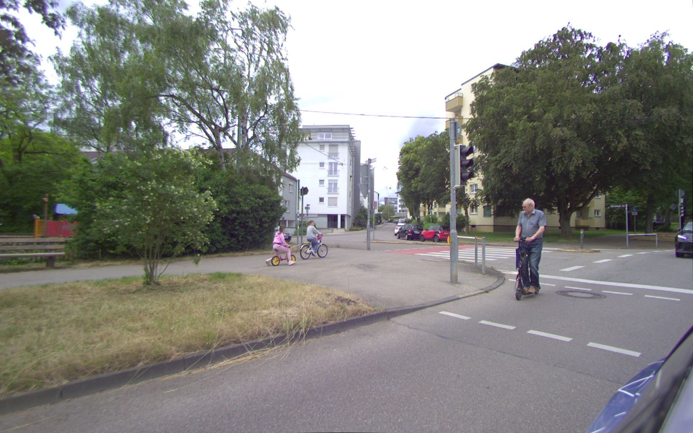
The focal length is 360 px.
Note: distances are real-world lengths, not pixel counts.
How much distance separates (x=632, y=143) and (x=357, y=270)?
2564cm

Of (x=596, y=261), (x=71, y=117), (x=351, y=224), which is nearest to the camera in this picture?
(x=596, y=261)

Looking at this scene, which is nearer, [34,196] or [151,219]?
[151,219]

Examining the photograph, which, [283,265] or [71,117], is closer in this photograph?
[283,265]

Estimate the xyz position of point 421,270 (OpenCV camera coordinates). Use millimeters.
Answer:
(2122, 1481, 9514)

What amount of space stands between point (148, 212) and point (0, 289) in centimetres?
339

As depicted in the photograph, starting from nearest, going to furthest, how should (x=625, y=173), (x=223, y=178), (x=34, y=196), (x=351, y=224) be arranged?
1. (x=223, y=178)
2. (x=34, y=196)
3. (x=625, y=173)
4. (x=351, y=224)

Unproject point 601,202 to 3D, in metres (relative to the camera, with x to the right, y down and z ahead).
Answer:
(38.43, -1.36, 52.94)

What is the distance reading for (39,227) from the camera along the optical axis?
15594 millimetres

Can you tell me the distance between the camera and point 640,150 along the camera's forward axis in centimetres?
2463

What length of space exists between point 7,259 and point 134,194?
799 centimetres

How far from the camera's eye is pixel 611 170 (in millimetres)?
27827

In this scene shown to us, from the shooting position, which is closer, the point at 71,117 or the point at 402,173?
the point at 71,117

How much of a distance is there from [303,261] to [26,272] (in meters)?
7.59

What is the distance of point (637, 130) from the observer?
79.9ft

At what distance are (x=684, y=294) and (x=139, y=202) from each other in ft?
34.5

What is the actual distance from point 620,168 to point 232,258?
2918 centimetres

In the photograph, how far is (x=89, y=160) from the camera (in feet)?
41.0

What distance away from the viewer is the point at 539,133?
89.7 feet

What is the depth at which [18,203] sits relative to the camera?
2181 cm

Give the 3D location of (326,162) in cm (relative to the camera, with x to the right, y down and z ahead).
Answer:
(-259, -793, 5991)

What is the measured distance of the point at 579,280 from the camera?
27.9 feet

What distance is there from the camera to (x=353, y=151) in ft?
248
